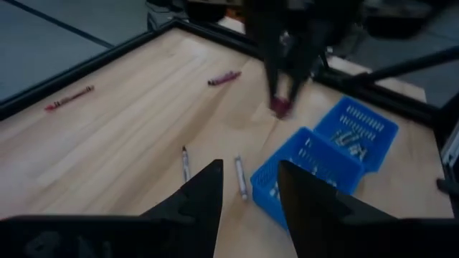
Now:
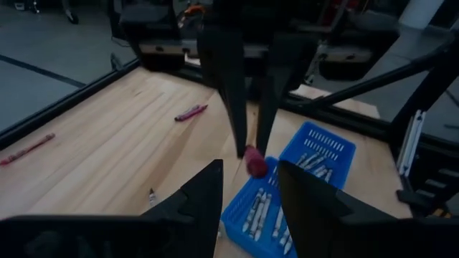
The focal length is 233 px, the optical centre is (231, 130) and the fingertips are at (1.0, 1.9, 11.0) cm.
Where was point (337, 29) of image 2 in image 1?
out of view
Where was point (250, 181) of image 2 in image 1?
[281, 149]
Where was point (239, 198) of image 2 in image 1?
[269, 163]
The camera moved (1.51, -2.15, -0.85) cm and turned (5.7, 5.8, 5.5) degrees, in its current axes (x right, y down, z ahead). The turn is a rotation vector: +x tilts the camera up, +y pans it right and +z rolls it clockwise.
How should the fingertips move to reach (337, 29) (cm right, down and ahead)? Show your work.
In image 1: out of view, so can't triangulate
Estimated depth ≈ 16.0 cm
Right of the camera ≈ 7.4 cm
Down from the camera ≈ -7.1 cm
From the fingertips = (right, down, depth) − fingertips = (7.4, -7.1, 16.0) − (1.0, 1.9, 11.0) = (6.4, -9.0, 5.0) cm
If I closed now, would that point be between the fingertips? no
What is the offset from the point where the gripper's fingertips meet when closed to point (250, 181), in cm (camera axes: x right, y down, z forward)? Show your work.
In image 1: (281, 149)
Lens distortion: small
Without the rotation = (281, 149) rotated by (-5.7, -5.8, -5.5) degrees = (260, 168)
Shift in y = 168 − 181 = -13 px
Pixels from centre = 168 − 130 = 38 px
Depth = (focal length × move down − pixels from centre × move ahead) / shift = (233 × (-2.15) − 38 × (-0.85)) / (-13) = (-500.95 − (-32.3)) / (-13) = -468.65 / (-13) = 36.0 cm
Right of the camera = (x − centre x) × depth / focal length = (250 − 231) × 36.0 / 233 = 2.9 cm
Down from the camera = (y − centre y) × depth / focal length = (181 − 130) × 36.0 / 233 = 7.9 cm
From the fingertips = (right, down, depth) − fingertips = (2.9, 7.9, 36.0) − (1.0, 1.9, 11.0) = (1.9, 6.0, 25.0) cm
If I closed now, would that point be between the fingertips? no
